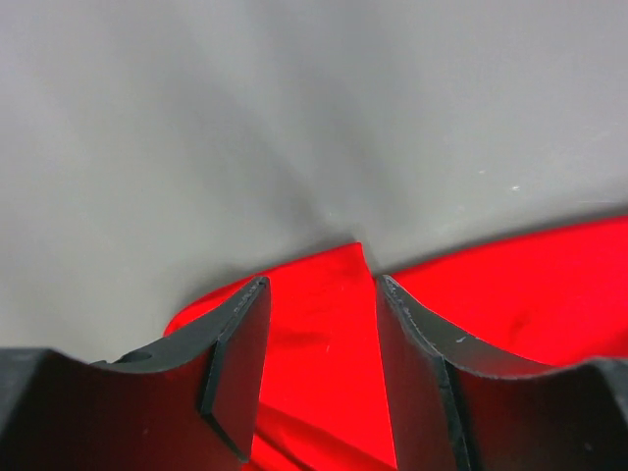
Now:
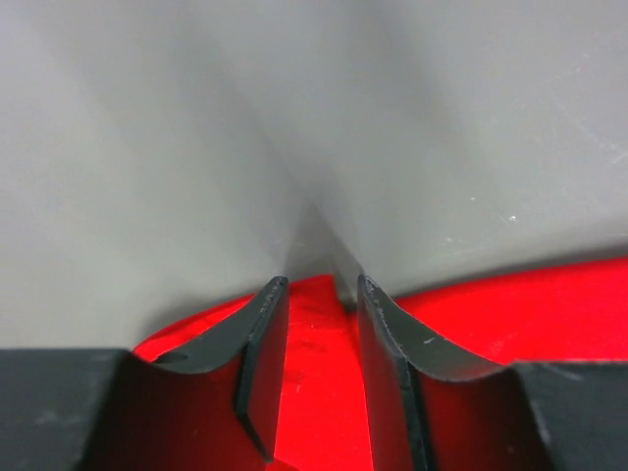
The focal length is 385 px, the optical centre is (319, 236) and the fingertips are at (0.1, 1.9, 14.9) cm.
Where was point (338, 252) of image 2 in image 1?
[366, 222]
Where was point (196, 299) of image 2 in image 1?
[235, 269]
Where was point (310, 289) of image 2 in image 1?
[339, 255]
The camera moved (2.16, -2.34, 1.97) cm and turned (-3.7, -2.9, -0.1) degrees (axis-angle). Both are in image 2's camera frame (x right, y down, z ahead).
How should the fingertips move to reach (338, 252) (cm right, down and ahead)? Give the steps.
In image 1: (366, 222)
Lens distortion: small
Without the rotation = (366, 222) rotated by (3.7, 2.9, 0.1) degrees = (386, 197)
Shift in y = 197 - 252 = -55 px
Pixels from centre = 197 - 236 = -39 px
Depth = (focal length * move down - pixels from centre * move ahead) / shift = (385 * (-2.34) - (-39) * 1.97) / (-55) = (-900.9 - (-76.83)) / (-55) = -824.07 / (-55) = 15.0 cm
Right of the camera = (x - centre x) * depth / focal length = (338 - 319) * 15.0 / 385 = 0.7 cm
Down from the camera = (y - centre y) * depth / focal length = (252 - 236) * 15.0 / 385 = 0.6 cm
Offset = (right, down, depth) - fingertips = (0.7, 0.6, 15.0) - (0.1, 1.9, 14.9) = (0.6, -1.3, 0.1) cm
If I closed now, would that point be between the fingertips? maybe
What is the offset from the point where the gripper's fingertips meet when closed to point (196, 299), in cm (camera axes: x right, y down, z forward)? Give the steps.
In image 1: (235, 269)
Lens distortion: small
Without the rotation = (235, 269) rotated by (3.7, 2.9, 0.1) degrees = (255, 244)
Shift in x = 255 - 196 = 59 px
Pixels from centre = 255 - 319 = -64 px
Depth = (focal length * move right - pixels from centre * move ahead) / shift = (385 * 2.16 - (-64) * 1.97) / 59 = (831.6 - (-126.08)) / 59 = 957.68 / 59 = 16.2 cm
Right of the camera = (x - centre x) * depth / focal length = (196 - 319) * 16.2 / 385 = -5.2 cm
Down from the camera = (y - centre y) * depth / focal length = (299 - 236) * 16.2 / 385 = 2.7 cm
Offset = (right, down, depth) - fingertips = (-5.2, 2.7, 16.2) - (0.1, 1.9, 14.9) = (-5.3, 0.8, 1.3) cm
If I closed now, would that point be between the fingertips? no
